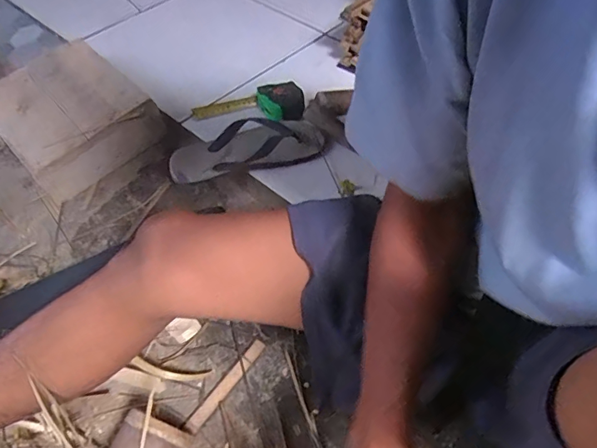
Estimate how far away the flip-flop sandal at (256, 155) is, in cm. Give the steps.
Edges: (168, 162), (322, 134)
True size ≈ 26.3 cm
Size in the image = √((322 - 168)² + (162 - 134)²) = 157 px
Focal length ≈ 450 px
Depth = focal length × true size / size in the image = 450 × 26.3 / 157 = 75.4 cm
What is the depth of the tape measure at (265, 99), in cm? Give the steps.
Edges: (192, 109), (304, 104)
True size ≈ 20.7 cm
Size in the image = √((304 - 192)² + (109 - 104)²) = 112 px
Depth = focal length × true size / size in the image = 450 × 20.7 / 112 = 83.2 cm
